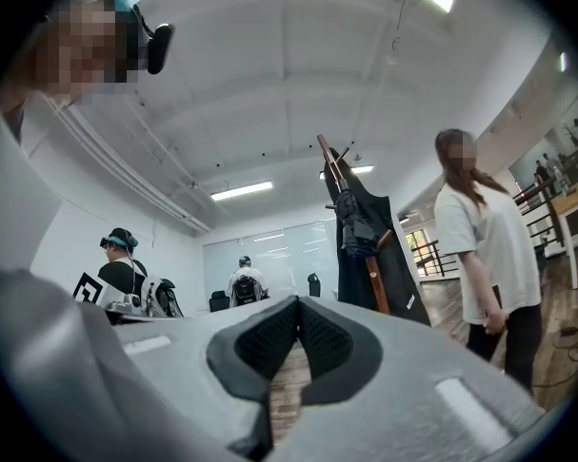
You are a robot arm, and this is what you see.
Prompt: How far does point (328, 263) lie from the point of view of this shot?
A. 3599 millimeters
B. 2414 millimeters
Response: A

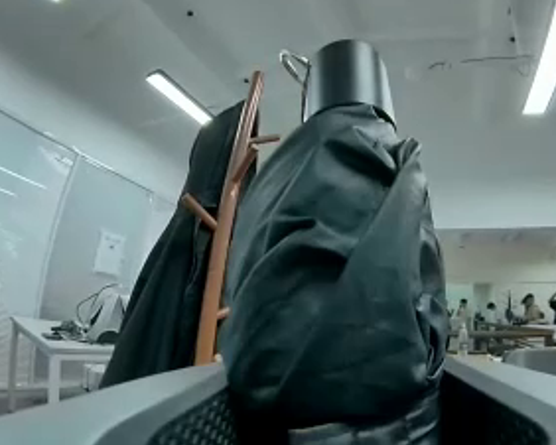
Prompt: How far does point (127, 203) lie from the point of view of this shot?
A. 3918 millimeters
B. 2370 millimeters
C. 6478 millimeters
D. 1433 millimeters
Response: A

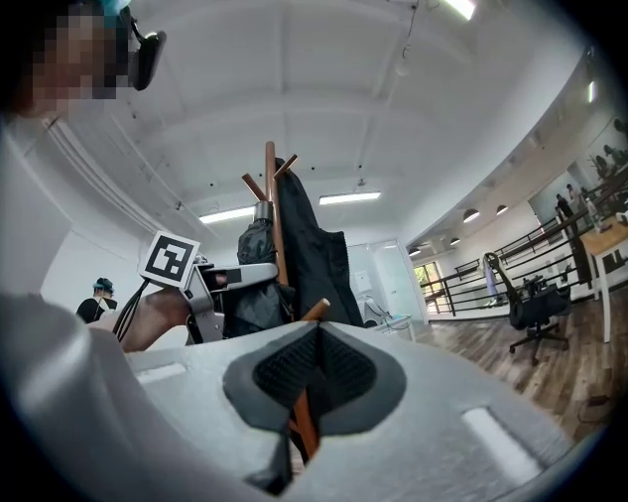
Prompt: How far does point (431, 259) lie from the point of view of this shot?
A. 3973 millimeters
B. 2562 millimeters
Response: A

